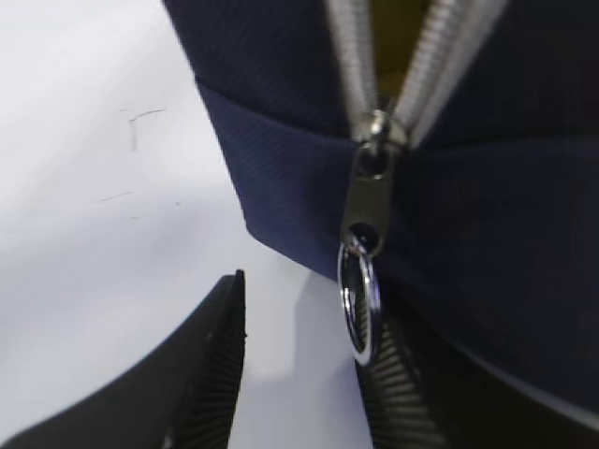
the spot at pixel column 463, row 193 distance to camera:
8.5 cm
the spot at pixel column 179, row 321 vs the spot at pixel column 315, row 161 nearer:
the spot at pixel column 315, row 161
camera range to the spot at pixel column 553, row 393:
12.8 cm
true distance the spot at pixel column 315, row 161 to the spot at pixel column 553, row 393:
9.6 cm
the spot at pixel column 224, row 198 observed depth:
21.2 cm
